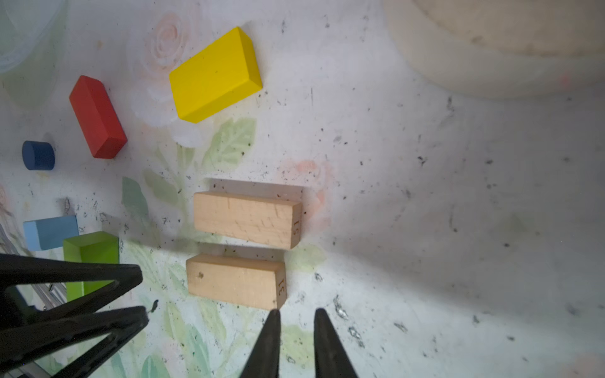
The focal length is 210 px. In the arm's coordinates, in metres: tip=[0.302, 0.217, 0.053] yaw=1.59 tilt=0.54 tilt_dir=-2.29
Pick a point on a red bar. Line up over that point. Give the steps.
Red bar: at (98, 118)
Spot straight below the gripper: (322, 279)
Offset right in the picture ≈ -0.191 m
Offset up in the picture ≈ 0.106 m
Picture right, in the arm's axes = (cos(yaw), sin(yaw)) = (cos(1.59), sin(1.59)) = (-0.019, 1.000)
Picture up, in the arm's axes = (-sin(yaw), cos(yaw)) = (-1.000, -0.019)
Move = offset right * picture right + offset up * picture up = -0.191 * (-0.019, 1.000) + 0.106 * (-1.000, -0.019) = (-0.102, -0.193) m
Goal = tip + move = (0.302, 0.217) + (-0.102, -0.193) = (0.200, 0.024) m
Distance to move = sqrt((-0.102)^2 + (-0.193)^2) = 0.218 m
Lined up before moving (within 0.02 m)? 0.218 >= 0.02, so no
